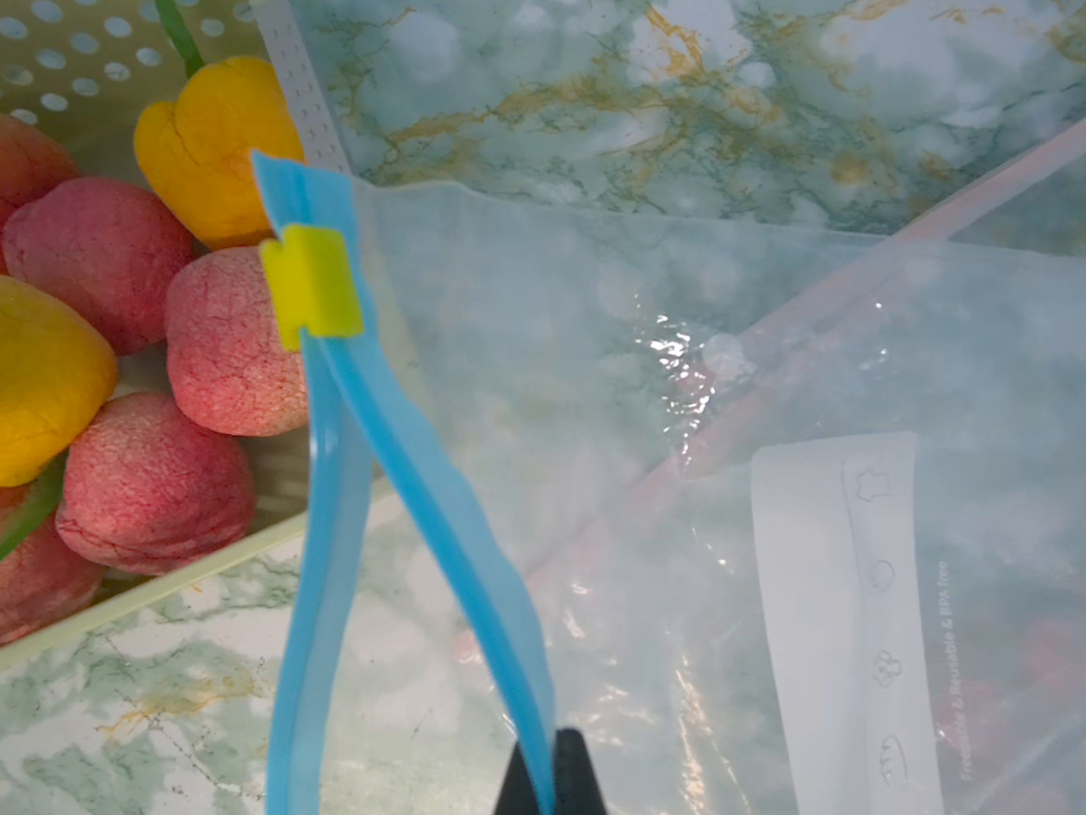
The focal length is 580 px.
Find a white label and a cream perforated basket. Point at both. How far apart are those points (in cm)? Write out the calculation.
White label: at (829, 489), depth ≈ 24.4 cm
Cream perforated basket: at (14, 23), depth ≈ 21.7 cm
Difference in the image plane ≈ 36.1 cm
Depth difference = 24.4 − 21.7 = 2.7 cm
Distance = √(difference in the image plane² + depth difference²) = √(36.1² + 2.7²) = 36.2 cm
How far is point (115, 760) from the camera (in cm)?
25.1
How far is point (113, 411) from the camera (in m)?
0.210
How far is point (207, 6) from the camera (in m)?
0.236
